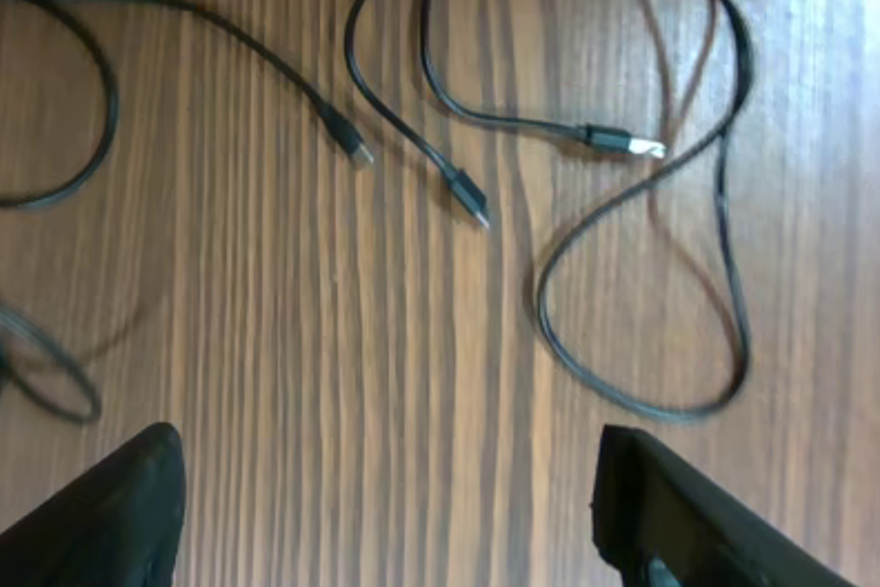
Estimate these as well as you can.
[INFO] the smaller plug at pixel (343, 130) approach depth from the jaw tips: 19 centimeters
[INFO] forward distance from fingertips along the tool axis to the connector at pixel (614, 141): 19 centimeters
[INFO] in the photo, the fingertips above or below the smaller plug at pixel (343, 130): below
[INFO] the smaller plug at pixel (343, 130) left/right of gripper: left
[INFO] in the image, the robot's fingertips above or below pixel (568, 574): above
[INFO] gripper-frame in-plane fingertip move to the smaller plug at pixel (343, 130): left: 2 centimeters, down: 2 centimeters
